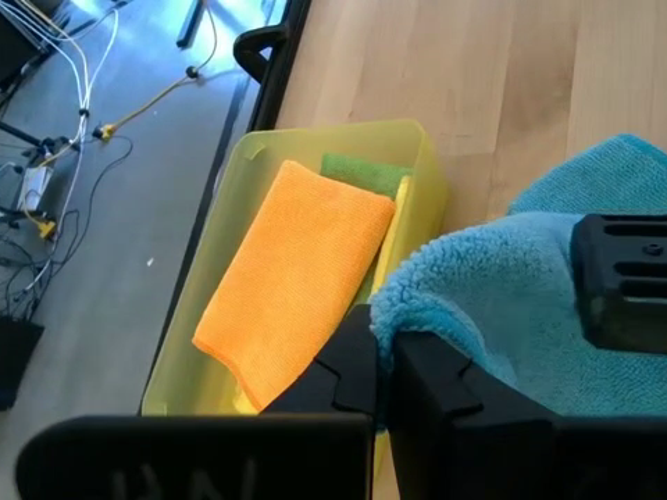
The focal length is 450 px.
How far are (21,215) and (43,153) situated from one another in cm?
45.2

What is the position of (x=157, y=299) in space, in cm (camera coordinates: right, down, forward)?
(-78.6, 22.1, 200.5)

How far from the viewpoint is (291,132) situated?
0.38 meters

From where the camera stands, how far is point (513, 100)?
1.097ft

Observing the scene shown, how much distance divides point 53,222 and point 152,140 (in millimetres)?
927

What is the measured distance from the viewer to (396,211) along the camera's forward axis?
28.4cm

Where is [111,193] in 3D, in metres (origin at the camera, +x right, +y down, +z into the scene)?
(-1.270, -0.322, 2.569)

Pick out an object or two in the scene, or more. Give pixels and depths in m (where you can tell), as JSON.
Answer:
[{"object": "fluffy teal hem", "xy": [441, 284]}, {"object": "folded orange microfiber cloth", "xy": [295, 271], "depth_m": 0.305}, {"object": "green cloth", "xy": [367, 170], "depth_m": 0.332}]

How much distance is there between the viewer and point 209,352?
1.058 feet

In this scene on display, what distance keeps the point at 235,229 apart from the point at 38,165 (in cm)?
324.7

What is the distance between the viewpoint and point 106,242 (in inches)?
95.59

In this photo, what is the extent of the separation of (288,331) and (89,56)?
4.07 meters

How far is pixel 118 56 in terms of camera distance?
3189 millimetres

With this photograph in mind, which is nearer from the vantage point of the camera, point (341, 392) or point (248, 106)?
point (341, 392)

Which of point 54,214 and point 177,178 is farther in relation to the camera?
point 54,214

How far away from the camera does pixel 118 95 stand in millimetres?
2968

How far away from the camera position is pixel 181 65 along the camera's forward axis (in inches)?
103.28

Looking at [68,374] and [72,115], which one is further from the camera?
[72,115]
